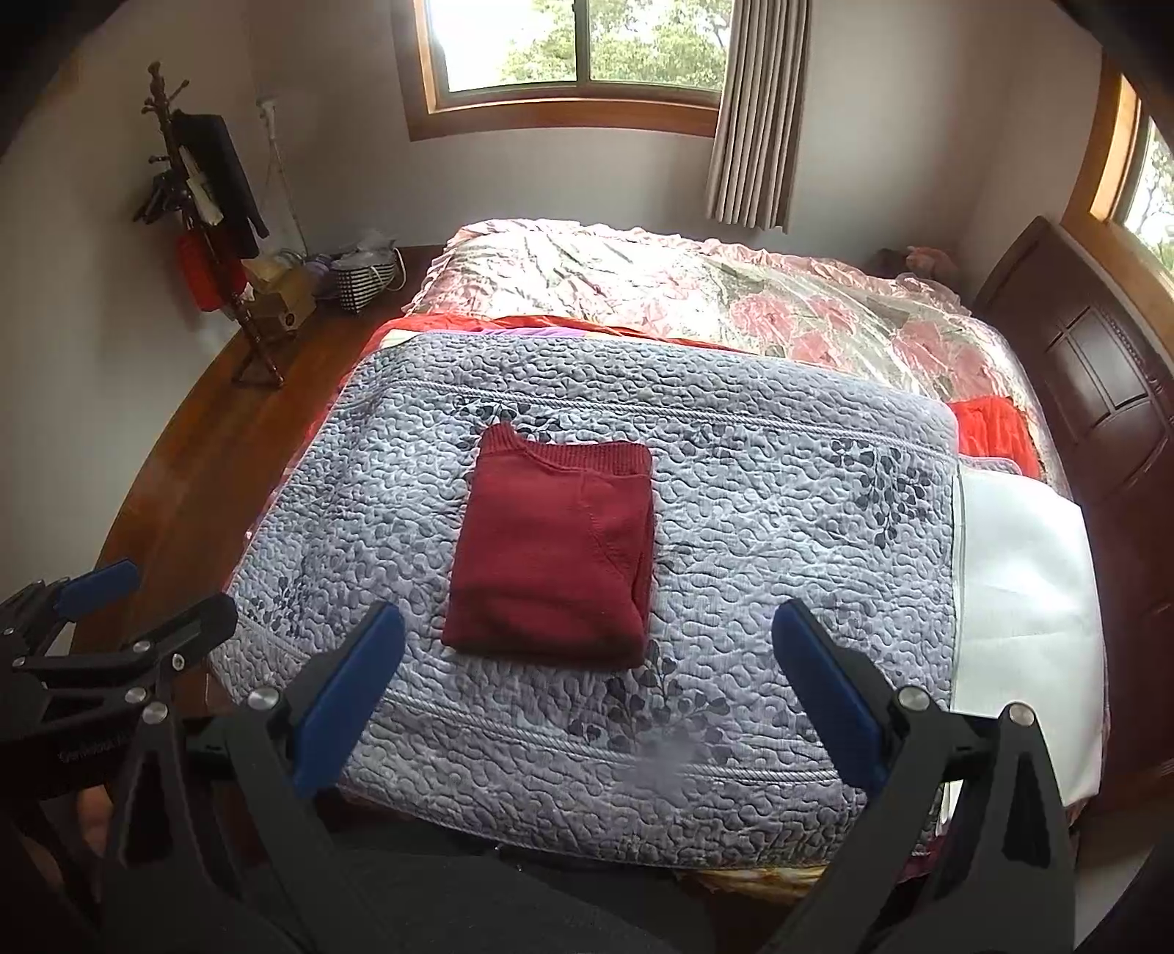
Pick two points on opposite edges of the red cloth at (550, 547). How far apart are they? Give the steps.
True span ≈ 24.2 cm
Edges: (460, 533), (650, 563)
Span in pixels = √((650 - 460)² + (563 - 533)²) = 192 px
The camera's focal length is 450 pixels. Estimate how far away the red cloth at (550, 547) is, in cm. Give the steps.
Depth = focal length · true span / span in pixels = 450 · 24.2 / 192 = 56.7 cm
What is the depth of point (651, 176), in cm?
163.9
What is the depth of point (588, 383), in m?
0.717
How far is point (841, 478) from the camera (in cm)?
58.9
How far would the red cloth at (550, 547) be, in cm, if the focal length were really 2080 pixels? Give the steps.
Depth = focal length · true span / span in pixels = 2080 · 24.2 / 192 = 262.2 cm
